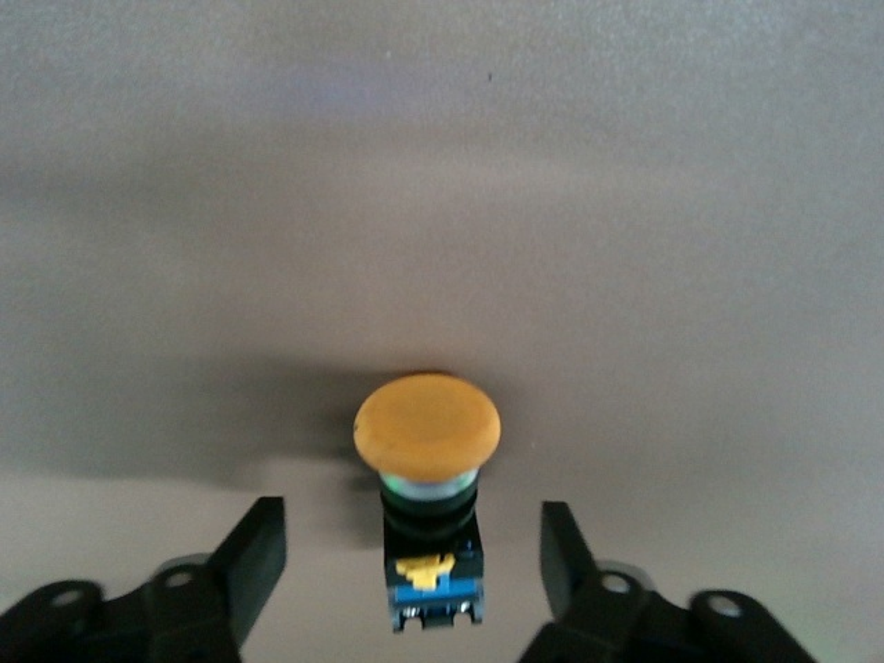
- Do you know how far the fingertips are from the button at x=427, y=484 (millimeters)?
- 35 millimeters
